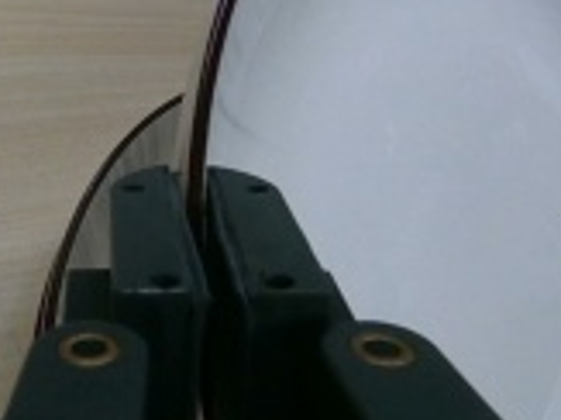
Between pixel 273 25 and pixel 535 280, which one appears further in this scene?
pixel 535 280

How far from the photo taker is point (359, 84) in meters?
0.173

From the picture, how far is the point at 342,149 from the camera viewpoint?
0.169 metres

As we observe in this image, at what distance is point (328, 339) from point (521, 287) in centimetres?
13.3

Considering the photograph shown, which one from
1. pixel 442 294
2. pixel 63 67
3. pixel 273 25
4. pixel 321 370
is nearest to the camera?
pixel 321 370

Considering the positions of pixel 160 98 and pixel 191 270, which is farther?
pixel 160 98

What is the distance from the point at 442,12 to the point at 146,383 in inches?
5.73

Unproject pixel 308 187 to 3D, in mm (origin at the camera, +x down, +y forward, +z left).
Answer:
(-5, 162, -5)

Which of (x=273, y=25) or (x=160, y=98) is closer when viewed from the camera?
(x=273, y=25)

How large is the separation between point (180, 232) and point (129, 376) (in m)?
0.026

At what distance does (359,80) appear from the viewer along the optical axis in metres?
0.173

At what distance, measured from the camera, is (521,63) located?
0.202 metres

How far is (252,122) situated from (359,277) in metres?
0.044

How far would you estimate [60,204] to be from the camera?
0.600ft

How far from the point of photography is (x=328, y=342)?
7.4 centimetres

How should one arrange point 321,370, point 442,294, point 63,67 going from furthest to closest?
point 63,67, point 442,294, point 321,370

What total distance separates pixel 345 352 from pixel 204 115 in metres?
0.044

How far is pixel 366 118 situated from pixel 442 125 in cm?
2.3

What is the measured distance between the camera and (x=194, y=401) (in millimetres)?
78

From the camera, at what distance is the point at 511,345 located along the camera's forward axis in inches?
7.56

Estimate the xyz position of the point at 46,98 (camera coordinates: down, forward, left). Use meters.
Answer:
(-0.031, 0.197, 0.064)

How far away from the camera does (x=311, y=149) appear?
0.537 feet

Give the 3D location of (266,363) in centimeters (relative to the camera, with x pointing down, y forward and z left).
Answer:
(1.6, 7.8, 0.2)
